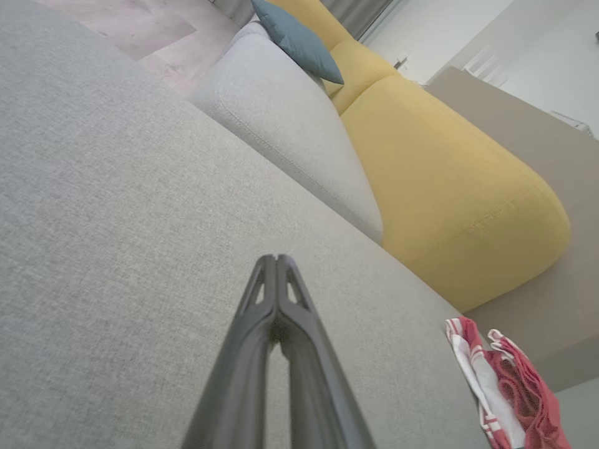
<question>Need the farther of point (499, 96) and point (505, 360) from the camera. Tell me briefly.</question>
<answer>Of the two, point (499, 96) and point (505, 360), the farther is point (499, 96).</answer>
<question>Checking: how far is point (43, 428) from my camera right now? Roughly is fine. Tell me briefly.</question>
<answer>From where the picture was taken, point (43, 428) is about 11 centimeters away.</answer>
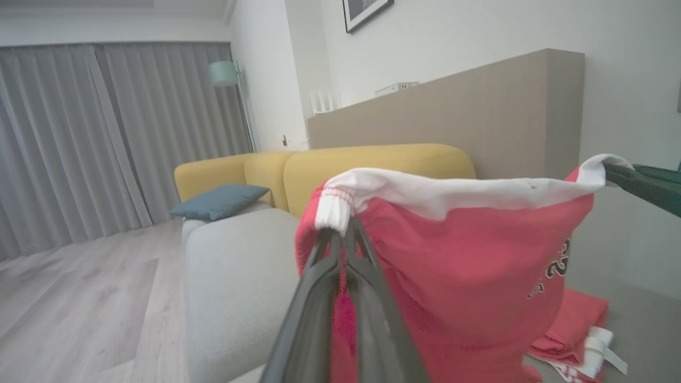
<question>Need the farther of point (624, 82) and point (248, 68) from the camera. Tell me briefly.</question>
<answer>Of the two, point (624, 82) and point (248, 68), the farther is point (248, 68).</answer>
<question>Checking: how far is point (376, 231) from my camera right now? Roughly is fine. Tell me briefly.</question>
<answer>From where the picture was taken, point (376, 231) is about 11 centimeters away.</answer>
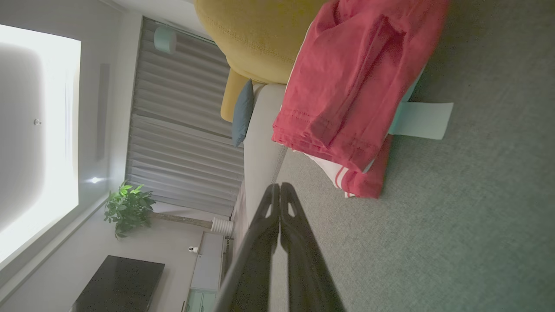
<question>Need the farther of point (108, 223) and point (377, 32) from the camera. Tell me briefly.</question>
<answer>Of the two, point (108, 223) and point (377, 32), the farther is point (108, 223).</answer>
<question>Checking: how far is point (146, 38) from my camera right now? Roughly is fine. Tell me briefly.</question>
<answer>From where the picture was taken, point (146, 38) is about 317 centimeters away.</answer>
